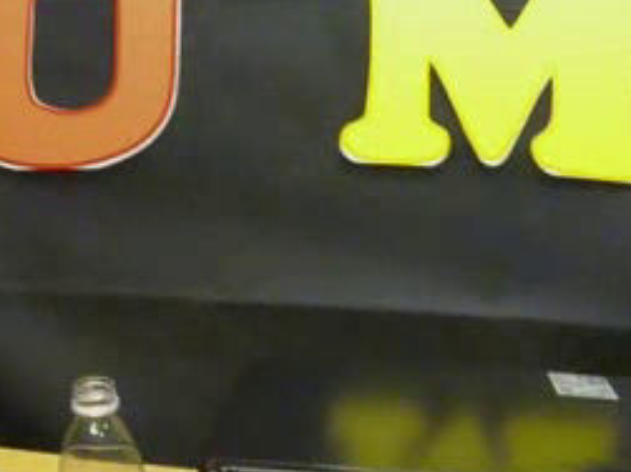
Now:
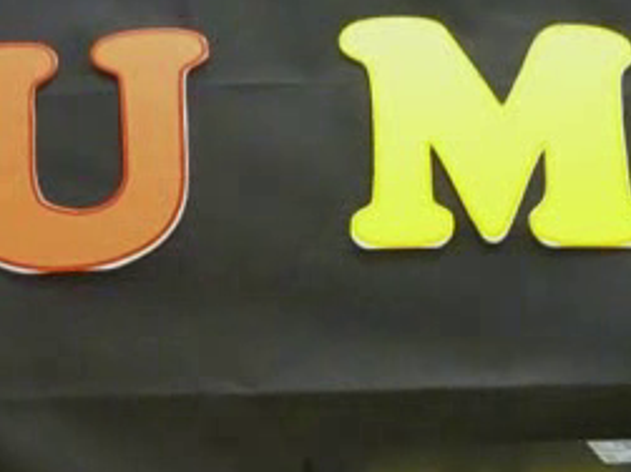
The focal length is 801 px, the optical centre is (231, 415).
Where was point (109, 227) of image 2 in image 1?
[97, 128]
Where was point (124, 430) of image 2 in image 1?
[101, 329]
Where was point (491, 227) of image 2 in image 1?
[490, 150]
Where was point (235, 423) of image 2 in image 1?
[212, 329]
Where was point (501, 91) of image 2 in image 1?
[510, 14]
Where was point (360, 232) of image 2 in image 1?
[351, 145]
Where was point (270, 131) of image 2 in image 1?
[265, 42]
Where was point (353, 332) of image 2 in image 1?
[339, 248]
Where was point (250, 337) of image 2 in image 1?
[231, 247]
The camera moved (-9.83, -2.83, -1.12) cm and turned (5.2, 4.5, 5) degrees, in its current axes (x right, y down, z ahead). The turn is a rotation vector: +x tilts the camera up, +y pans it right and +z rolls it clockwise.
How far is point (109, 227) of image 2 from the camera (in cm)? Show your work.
In image 1: (97, 128)
Lens distortion: too large to triangulate
Estimated depth: about 80.3 cm
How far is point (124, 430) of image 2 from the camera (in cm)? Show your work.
In image 1: (101, 329)
Lens distortion: too large to triangulate
Estimated depth: about 86.1 cm
